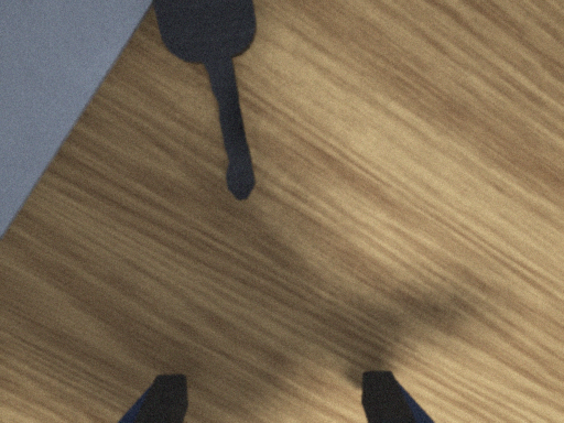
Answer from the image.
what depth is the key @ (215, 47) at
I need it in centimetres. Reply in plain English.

The key @ (215, 47) lies at roughly 7.5 centimeters from the camera.

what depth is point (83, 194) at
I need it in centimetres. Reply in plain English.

Point (83, 194) lies at roughly 8.8 centimeters from the camera.

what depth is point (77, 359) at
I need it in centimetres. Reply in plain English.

Point (77, 359) lies at roughly 9.8 centimeters from the camera.

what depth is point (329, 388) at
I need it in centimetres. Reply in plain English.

Point (329, 388) lies at roughly 10.1 centimeters from the camera.

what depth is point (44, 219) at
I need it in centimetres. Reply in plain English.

Point (44, 219) lies at roughly 8.9 centimeters from the camera.

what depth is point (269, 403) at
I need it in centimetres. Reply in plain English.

Point (269, 403) lies at roughly 10.2 centimeters from the camera.

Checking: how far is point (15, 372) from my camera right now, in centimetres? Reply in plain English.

The z-distance from the camera to point (15, 372) is 9.9 centimeters.

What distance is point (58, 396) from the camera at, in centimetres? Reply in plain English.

The estimated depth of point (58, 396) from the camera is 10.1 centimeters.

